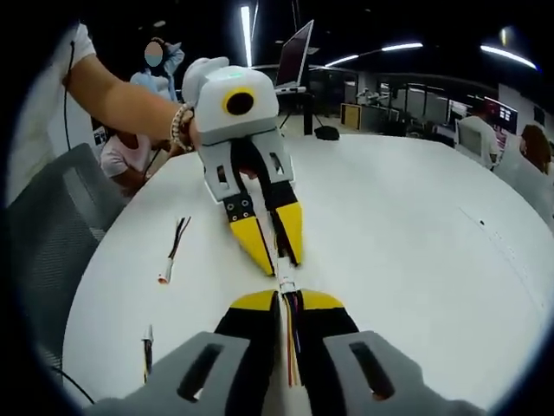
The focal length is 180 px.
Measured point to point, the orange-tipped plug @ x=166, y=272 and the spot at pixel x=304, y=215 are 6 inches apart.
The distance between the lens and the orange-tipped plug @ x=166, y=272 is 6 inches.
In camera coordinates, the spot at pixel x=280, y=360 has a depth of 3 inches.
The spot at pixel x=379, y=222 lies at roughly 7 inches from the camera.
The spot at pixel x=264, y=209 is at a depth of 9 inches.
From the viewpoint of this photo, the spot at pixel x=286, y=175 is 6 inches away.
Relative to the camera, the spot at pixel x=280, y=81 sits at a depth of 23 inches.
